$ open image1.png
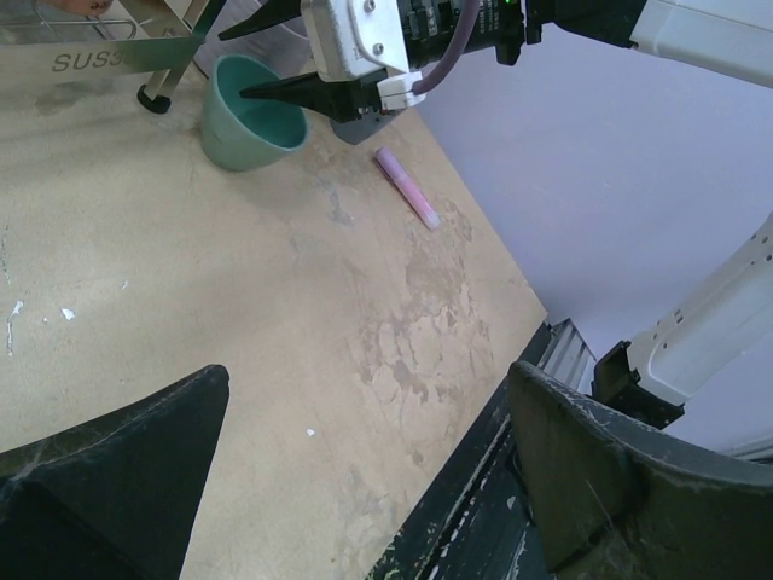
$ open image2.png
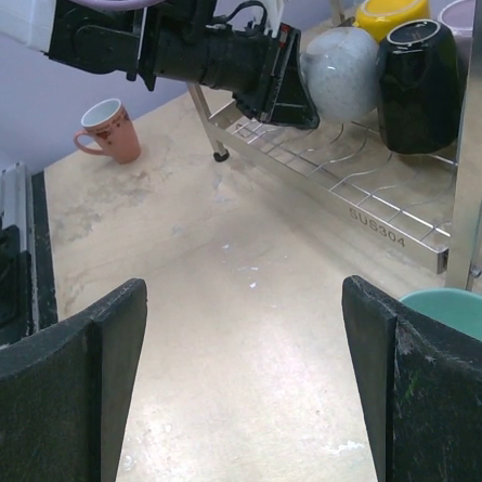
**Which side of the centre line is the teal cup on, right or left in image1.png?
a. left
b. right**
a

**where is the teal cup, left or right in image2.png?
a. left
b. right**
b

